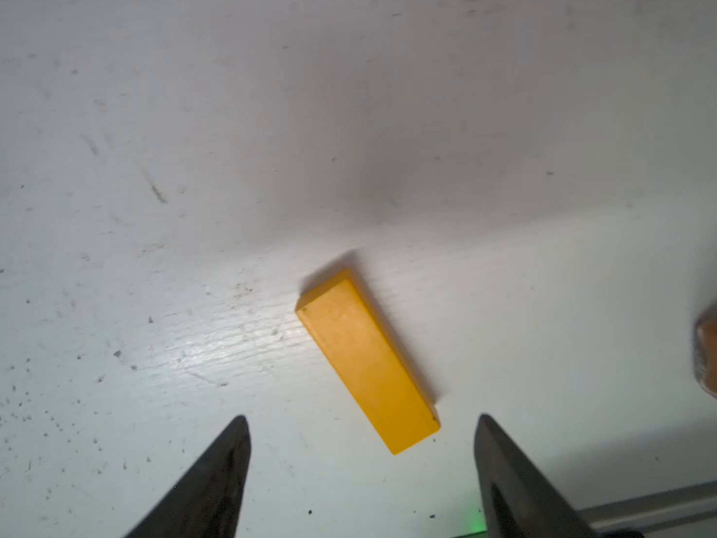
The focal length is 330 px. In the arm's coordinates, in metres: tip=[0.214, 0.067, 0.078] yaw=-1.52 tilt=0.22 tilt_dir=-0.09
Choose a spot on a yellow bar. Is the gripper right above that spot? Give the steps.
Yellow bar: pixel (338, 316)
Spot straight below the gripper: (362, 330)
Offset right in the image ≈ -0.011 m
Offset up in the image ≈ 0.007 m
Image right, in the arm's axes = (cos(yaw), sin(yaw)) = (cos(-1.52), sin(-1.52)) = (0.051, -0.999)
Image up, in the arm's axes = (-sin(yaw), cos(yaw)) = (0.999, 0.051)
Move = offset right × image right + offset up × image up = -0.011 × (0.051, -0.999) + 0.007 × (0.999, 0.051) = (0.006, 0.011) m
Goal = tip + move = (0.214, 0.067) + (0.006, 0.011) = (0.220, 0.078) m
Length of the move = √(0.006² + 0.011²) = 0.013 m
Lined up (within 0.02 m)? 0.013 < 0.02, so yes
